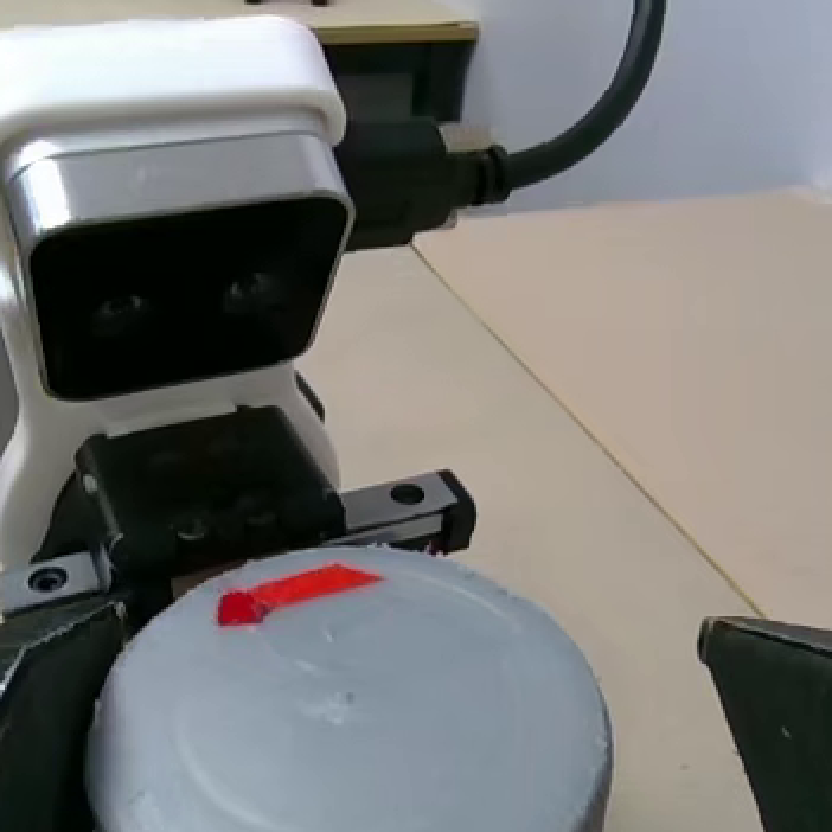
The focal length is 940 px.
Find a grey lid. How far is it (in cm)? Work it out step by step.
Position in the image: (347, 792)
Edges: (91, 754), (604, 793)
Size in the image = sqrt((604 - 91)^2 + (793 - 754)^2) = 514 px
True size ≈ 4.4 cm
Distance from the camera = focal length * true size / size in the image = 940 * 4.4 / 514 = 8.0 cm
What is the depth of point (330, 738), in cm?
8.3
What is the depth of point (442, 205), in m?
0.153
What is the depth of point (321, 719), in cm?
8.5
